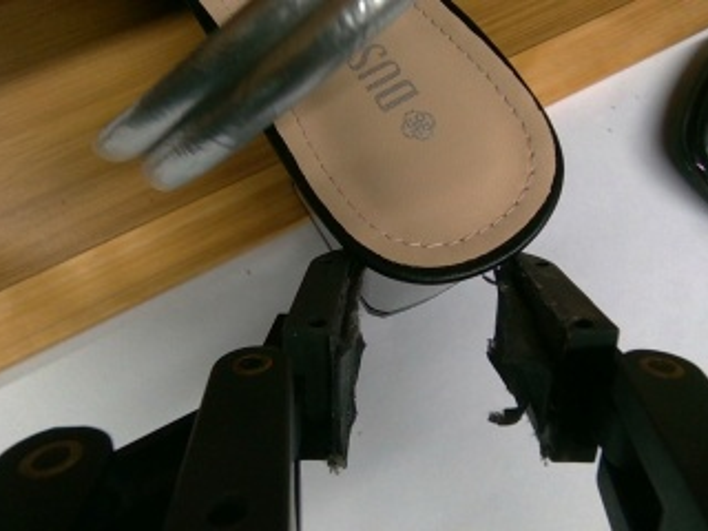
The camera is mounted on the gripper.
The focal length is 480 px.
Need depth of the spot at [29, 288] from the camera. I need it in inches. 5.8in
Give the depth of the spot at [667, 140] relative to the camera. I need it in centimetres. 17.6cm
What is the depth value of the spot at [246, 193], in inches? 6.1in
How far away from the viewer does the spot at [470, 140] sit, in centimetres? 9.2cm
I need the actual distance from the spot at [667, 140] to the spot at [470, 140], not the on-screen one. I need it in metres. 0.131m
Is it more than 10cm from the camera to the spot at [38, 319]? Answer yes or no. Yes
